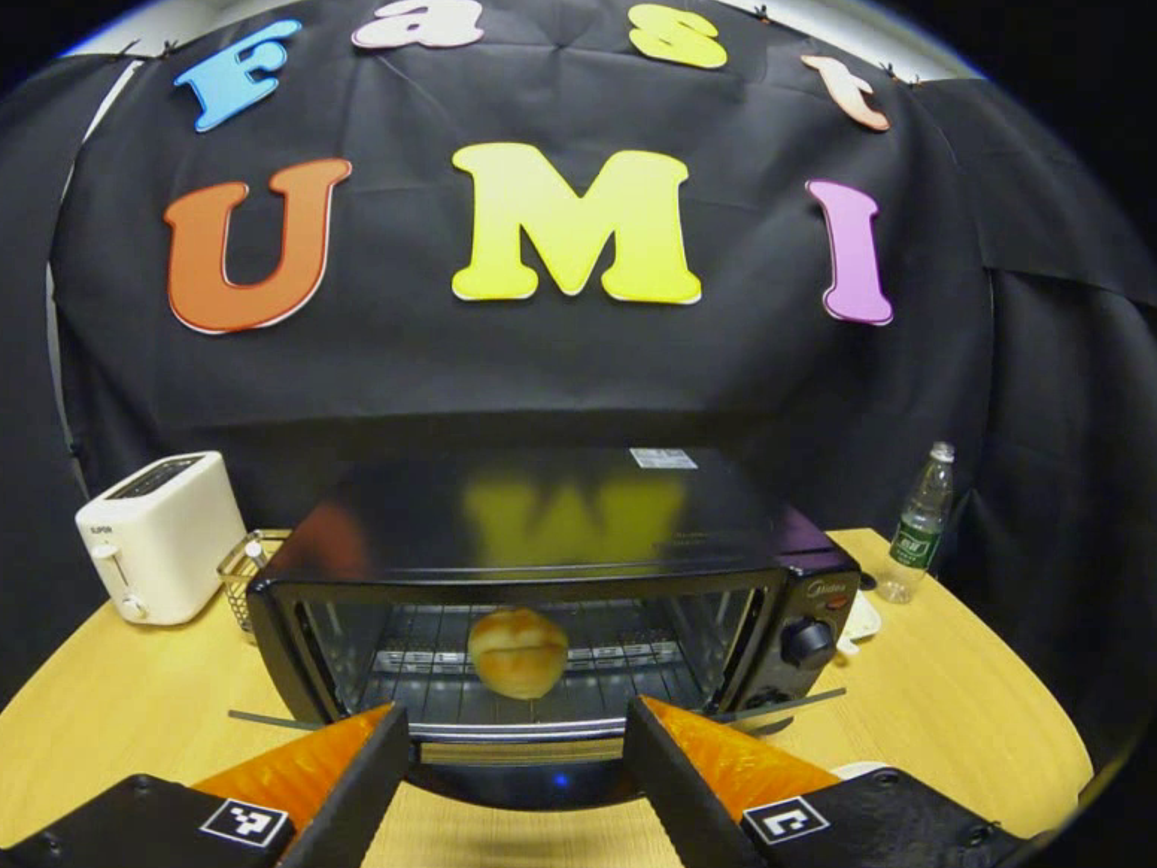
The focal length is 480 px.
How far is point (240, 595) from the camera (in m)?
0.406
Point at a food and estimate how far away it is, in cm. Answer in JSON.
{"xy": [518, 640], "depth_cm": 29.5}
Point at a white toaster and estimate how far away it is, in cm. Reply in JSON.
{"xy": [160, 528], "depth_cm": 37.5}
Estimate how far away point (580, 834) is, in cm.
23.4
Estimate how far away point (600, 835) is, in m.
0.232
